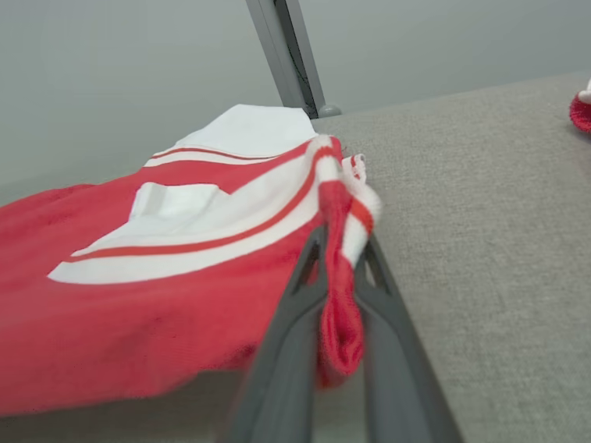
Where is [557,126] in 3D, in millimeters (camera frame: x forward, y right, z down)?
(225, 167, -61)

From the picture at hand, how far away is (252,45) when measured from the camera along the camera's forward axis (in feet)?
1.933

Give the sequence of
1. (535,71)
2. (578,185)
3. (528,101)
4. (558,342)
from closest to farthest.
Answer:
(558,342) → (578,185) → (528,101) → (535,71)

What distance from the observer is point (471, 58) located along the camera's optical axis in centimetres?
54.5

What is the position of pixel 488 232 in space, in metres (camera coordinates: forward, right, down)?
(0.174, 0.092, 0.005)

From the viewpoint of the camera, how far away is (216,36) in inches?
23.16

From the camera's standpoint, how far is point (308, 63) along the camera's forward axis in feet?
1.959

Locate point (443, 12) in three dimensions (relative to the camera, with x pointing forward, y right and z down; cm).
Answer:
(51.3, 20.7, -29.7)

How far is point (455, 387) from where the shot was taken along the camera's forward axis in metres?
0.128

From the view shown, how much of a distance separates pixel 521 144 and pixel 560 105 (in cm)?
6.3

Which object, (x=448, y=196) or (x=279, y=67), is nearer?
(x=448, y=196)

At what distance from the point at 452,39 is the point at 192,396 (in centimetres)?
57.2

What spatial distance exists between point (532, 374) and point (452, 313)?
3.6cm

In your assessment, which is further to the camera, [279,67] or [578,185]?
[279,67]

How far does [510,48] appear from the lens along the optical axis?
1.718 feet

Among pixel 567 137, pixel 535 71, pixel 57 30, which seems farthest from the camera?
pixel 57 30

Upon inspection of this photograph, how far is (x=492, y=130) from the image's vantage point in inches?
9.58

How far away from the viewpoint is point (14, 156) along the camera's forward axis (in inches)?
30.87

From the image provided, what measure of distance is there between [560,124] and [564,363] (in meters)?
0.173

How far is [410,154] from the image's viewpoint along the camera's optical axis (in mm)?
247

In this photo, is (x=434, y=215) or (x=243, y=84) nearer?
(x=434, y=215)

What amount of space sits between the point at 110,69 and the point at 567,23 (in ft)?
2.279

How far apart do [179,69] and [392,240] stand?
55.5 cm
